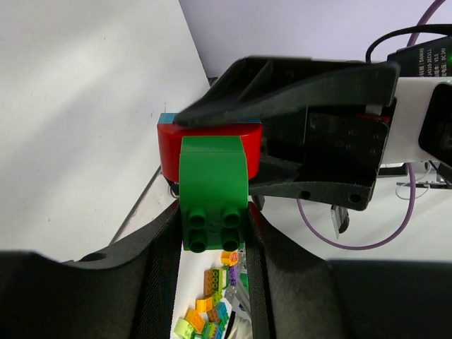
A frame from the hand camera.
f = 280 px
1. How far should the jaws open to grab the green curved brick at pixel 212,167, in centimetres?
3.1 centimetres.
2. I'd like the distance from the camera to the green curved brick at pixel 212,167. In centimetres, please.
12.9 centimetres.
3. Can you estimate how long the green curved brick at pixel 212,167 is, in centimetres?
5.8 centimetres.
